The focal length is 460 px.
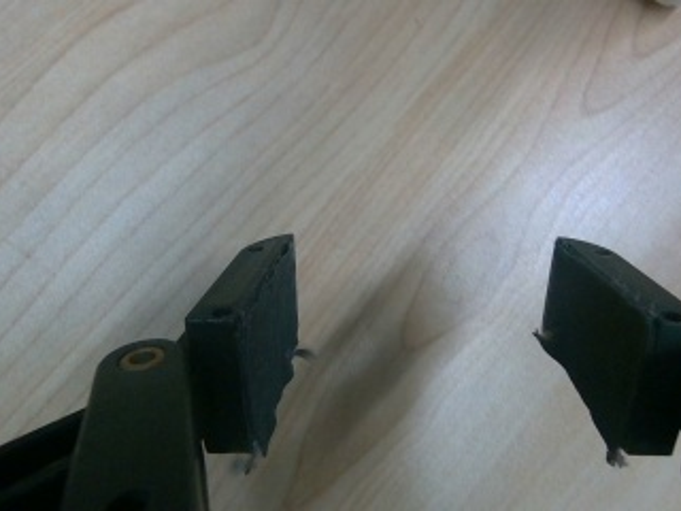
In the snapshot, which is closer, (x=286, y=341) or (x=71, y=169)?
(x=286, y=341)

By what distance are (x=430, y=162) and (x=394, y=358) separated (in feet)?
0.203

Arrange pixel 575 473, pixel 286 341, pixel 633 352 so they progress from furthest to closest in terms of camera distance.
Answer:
pixel 575 473, pixel 286 341, pixel 633 352

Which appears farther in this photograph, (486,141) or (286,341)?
(486,141)

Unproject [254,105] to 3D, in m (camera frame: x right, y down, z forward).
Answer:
(-0.026, -0.046, 0.143)

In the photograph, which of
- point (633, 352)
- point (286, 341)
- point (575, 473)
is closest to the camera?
point (633, 352)

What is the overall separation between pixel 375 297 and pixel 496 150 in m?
0.061

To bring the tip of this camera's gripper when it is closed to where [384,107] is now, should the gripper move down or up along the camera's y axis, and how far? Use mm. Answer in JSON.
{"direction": "up", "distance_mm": 54}

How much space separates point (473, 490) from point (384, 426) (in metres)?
0.034

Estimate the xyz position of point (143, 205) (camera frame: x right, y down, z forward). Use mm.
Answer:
(-57, -15, 140)

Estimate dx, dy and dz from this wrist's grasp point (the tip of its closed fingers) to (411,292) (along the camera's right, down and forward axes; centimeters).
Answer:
(0.2, 0.4, 2.8)

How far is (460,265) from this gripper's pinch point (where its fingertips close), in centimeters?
3.5

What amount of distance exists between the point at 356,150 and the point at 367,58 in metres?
0.030

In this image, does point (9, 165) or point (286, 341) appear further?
point (9, 165)

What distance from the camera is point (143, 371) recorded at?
6.9cm

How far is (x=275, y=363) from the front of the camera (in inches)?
3.49

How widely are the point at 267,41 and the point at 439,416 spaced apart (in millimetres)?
127

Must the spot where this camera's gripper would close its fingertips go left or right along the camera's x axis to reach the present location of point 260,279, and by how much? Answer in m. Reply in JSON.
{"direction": "left", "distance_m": 0.034}

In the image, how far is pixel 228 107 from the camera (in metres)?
0.143

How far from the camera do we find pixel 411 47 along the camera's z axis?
0.146 metres

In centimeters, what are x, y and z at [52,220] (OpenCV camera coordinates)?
(-8.2, -1.0, 13.9)

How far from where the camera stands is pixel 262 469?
13.6cm

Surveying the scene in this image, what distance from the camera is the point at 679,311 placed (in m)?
0.068

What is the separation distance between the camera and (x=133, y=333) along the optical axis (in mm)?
138

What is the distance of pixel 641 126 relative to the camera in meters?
0.147

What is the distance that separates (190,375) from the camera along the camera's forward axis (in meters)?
0.070

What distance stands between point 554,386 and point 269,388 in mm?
99
